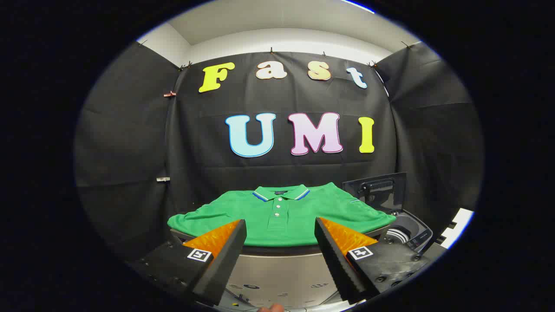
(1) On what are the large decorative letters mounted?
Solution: The letters are mounted on a dark cloth backdrop.
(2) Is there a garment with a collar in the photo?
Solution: Yes, there is.
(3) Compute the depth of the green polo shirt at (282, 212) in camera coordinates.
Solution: approximately 0.273m
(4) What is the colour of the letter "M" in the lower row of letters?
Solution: The letter "M" is pink.
